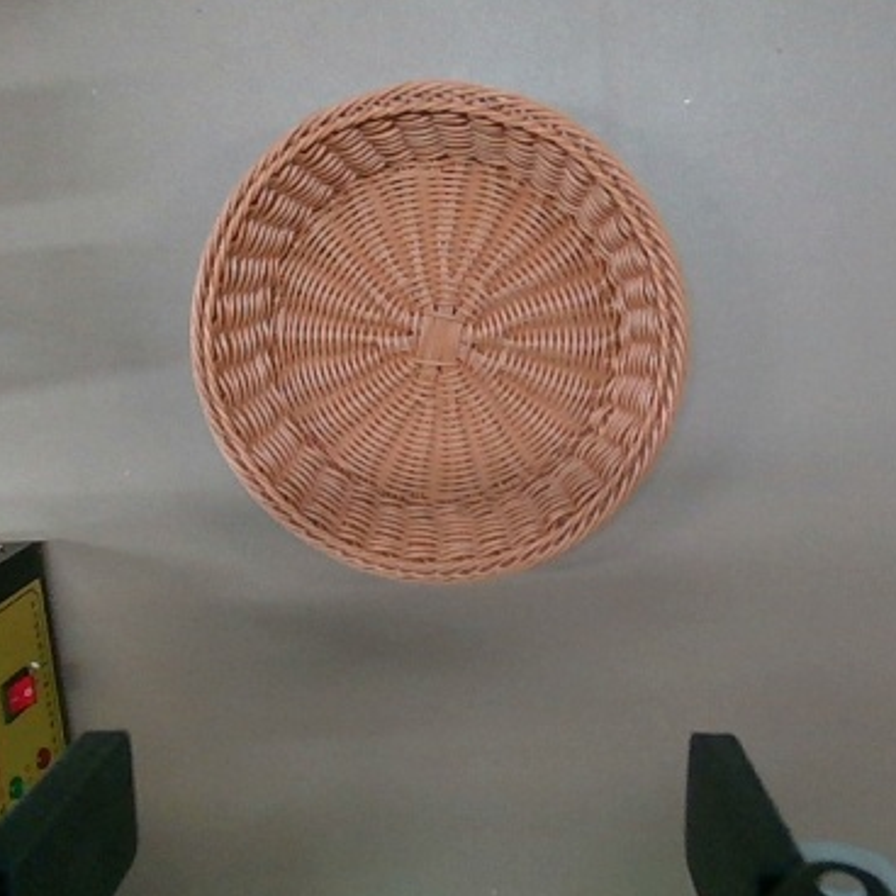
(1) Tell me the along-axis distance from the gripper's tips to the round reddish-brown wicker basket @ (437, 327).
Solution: 0.446 m
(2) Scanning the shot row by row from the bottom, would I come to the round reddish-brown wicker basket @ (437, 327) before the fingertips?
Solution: no
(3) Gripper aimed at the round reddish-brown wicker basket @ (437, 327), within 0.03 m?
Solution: no
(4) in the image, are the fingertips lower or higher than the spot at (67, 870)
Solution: higher
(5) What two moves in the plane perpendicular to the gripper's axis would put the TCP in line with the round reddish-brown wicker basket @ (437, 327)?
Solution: 0.018 m to the left / 0.054 m up
